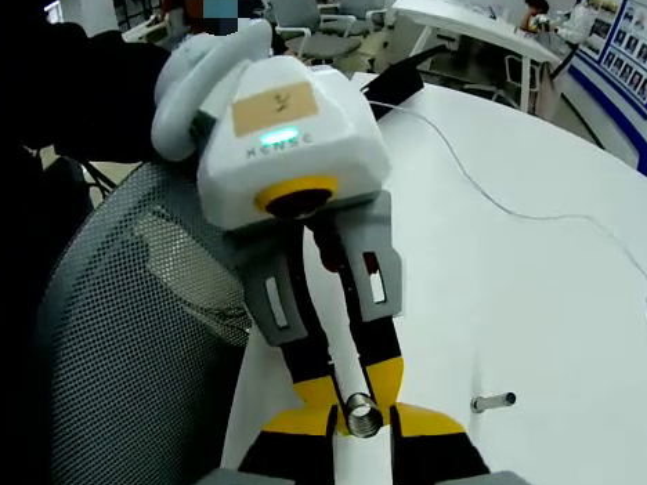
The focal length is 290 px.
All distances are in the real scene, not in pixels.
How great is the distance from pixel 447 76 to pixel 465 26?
3.263 ft

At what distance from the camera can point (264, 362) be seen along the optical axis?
246 millimetres

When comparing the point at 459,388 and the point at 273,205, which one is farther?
the point at 459,388

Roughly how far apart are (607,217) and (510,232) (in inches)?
10.87

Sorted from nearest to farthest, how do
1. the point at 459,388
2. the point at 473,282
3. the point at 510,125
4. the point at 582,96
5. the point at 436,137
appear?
1. the point at 459,388
2. the point at 473,282
3. the point at 436,137
4. the point at 510,125
5. the point at 582,96

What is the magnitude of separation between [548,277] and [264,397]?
0.35 meters

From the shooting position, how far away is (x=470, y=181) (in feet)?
1.23

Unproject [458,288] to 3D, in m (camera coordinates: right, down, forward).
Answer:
(0.141, 0.047, 0.281)

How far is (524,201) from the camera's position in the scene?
355 millimetres

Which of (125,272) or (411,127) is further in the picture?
(411,127)

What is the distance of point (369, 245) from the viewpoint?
0.454ft

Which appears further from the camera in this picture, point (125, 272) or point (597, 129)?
point (597, 129)

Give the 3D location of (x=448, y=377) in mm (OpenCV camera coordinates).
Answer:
(112, 124, 229)

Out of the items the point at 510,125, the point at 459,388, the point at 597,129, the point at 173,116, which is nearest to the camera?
the point at 173,116

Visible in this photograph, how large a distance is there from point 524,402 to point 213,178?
1.020 ft

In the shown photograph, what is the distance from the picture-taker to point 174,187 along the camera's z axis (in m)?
0.21

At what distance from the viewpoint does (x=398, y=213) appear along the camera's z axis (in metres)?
0.34

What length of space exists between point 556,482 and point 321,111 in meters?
0.37

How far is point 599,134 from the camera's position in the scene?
73.31 inches

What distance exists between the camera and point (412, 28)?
2200 mm

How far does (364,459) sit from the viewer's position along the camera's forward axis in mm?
193

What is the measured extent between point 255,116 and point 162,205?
172 mm

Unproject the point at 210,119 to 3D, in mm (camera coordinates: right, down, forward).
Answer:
(-38, -41, 86)
